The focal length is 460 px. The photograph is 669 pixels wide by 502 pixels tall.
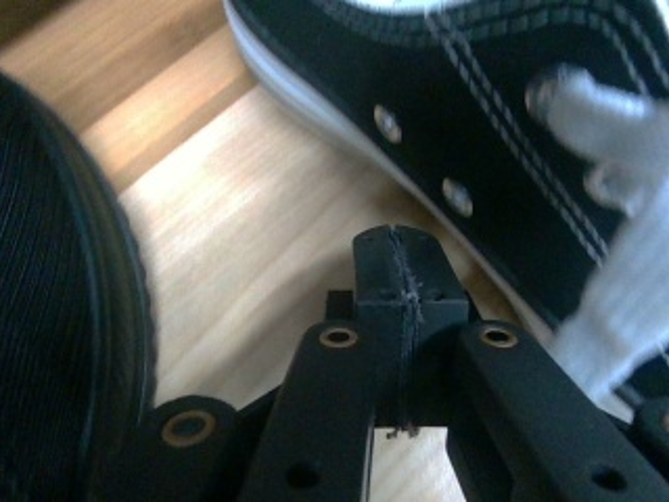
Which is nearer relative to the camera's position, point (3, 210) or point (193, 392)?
point (3, 210)

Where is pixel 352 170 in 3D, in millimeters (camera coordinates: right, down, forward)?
(6, -26, 149)

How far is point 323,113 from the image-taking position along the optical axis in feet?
0.400

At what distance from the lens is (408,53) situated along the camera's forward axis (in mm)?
85

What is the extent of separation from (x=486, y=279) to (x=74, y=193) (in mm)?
117

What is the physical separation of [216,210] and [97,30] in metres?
0.088

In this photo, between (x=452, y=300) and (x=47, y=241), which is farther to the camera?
(x=47, y=241)

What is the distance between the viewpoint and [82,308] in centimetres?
11.6

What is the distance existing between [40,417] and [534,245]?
0.112m

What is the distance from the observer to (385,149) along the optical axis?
10.8 centimetres

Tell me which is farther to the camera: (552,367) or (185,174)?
(185,174)

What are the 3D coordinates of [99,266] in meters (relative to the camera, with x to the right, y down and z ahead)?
(-0.063, 0.004, 0.123)

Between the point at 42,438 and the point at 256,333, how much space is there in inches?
2.25

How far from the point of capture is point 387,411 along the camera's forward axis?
0.085 m

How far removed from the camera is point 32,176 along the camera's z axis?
0.118 m

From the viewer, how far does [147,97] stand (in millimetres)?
158

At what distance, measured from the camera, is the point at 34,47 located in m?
0.173

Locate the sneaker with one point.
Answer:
(552, 134)
